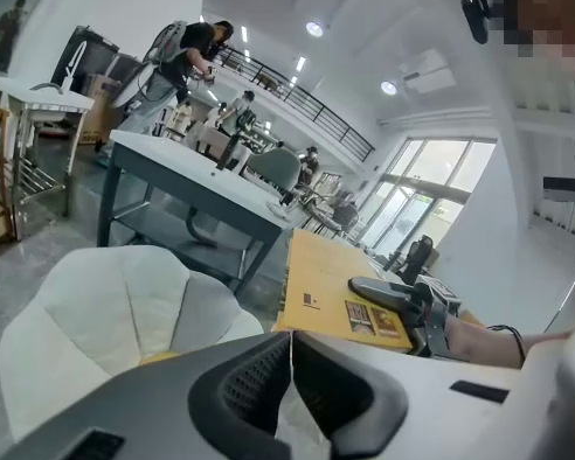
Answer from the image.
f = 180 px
**Question:** How far off is the spot at pixel [290, 145] from whoever took this picture? Tell me briefly.
**Answer:** Depth: 563 cm.

**Question:** Camera-to-spot at pixel [331, 161] range? Tell me briefly.
**Answer:** About 598 cm.

**Question:** Calculate the distance from the spot at pixel [290, 145] to the spot at pixel [131, 227]. Answer in a sentence.
**Answer:** My estimate is 580 cm.

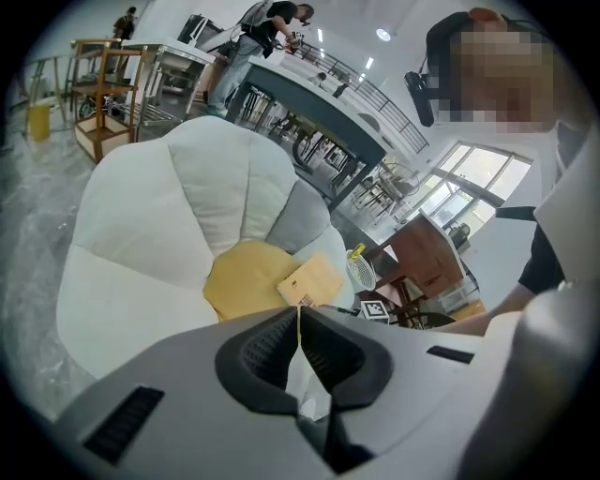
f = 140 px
**Question:** How far off is the spot at pixel [214, 225] from whoever took this picture? Tell me briefly.
**Answer:** Depth: 36 cm.

**Question:** Camera-to-spot at pixel [389, 129] range? Tell me briefly.
**Answer:** About 412 cm.

**Question:** Calculate the distance from the spot at pixel [275, 162] to the spot at pixel [414, 127]. Answer in a sentence.
**Answer:** My estimate is 682 cm.

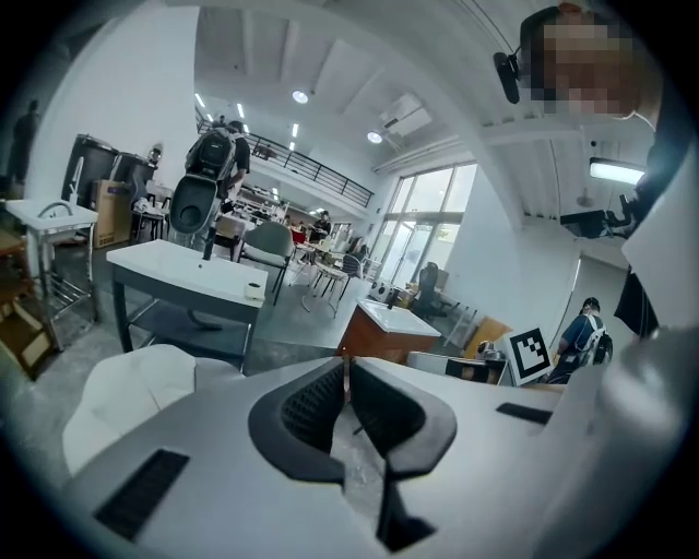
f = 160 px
**Question:** How far off is the spot at pixel [249, 232] from whoever took this picture? Tell me briefly.
**Answer:** Depth: 127 cm.

**Question:** Camera-to-spot at pixel [362, 189] range? Tell me briefly.
**Answer:** About 610 cm.

**Question:** Calculate the distance from the spot at pixel [371, 268] to the spot at pixel [249, 232]. Answer in a sentence.
**Answer:** My estimate is 443 cm.

